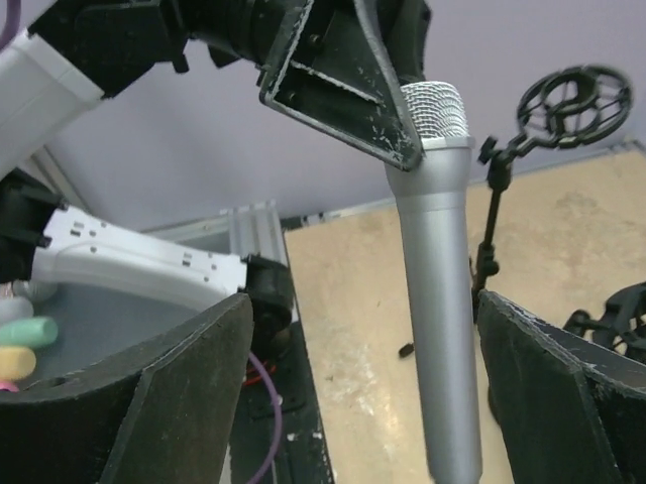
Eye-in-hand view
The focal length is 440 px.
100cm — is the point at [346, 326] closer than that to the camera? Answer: yes
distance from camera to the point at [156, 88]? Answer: 64.3cm
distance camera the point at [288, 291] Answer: 52.5cm
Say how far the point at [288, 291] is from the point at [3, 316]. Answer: 42.7cm
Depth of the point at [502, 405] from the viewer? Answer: 11.3cm
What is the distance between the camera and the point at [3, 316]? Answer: 65.4cm
